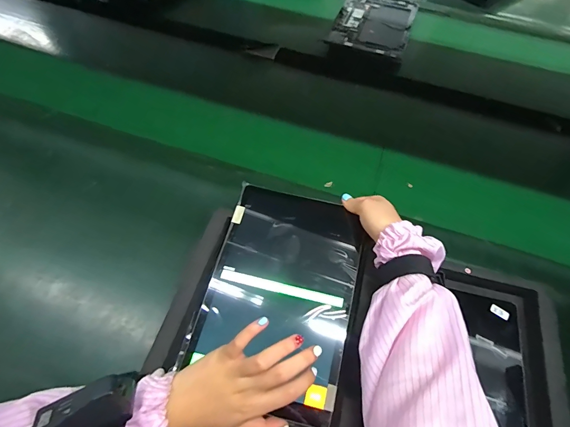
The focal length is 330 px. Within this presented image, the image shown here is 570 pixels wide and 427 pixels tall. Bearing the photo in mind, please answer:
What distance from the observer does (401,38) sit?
726mm

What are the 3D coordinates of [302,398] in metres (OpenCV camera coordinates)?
(0.019, 0.192, 0.338)

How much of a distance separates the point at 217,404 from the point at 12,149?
1.671 feet

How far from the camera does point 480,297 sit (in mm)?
407

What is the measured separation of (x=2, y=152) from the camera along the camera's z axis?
534 mm

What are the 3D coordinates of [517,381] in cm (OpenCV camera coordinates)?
(25.7, 18.6, 34.8)

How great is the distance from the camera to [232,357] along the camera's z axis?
298mm

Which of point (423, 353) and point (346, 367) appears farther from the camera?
point (346, 367)

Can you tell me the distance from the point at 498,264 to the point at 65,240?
2.089 feet

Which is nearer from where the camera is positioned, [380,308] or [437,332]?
[437,332]

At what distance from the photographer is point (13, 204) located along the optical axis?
52.3 cm

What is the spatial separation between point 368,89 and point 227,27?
0.396m

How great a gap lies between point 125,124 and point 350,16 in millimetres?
545

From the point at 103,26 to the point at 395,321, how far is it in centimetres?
95.2

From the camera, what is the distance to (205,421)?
11.33 inches

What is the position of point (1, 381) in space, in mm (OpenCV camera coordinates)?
(-297, 178, 362)

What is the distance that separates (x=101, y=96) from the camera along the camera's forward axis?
723mm

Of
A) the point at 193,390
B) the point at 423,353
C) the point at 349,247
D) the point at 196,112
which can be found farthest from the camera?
the point at 196,112

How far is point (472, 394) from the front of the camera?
230mm

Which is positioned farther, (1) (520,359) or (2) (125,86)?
(2) (125,86)

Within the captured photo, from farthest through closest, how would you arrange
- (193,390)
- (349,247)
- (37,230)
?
(37,230) > (349,247) > (193,390)

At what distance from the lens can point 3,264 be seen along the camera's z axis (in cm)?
50.6

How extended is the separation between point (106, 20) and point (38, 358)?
0.797 m
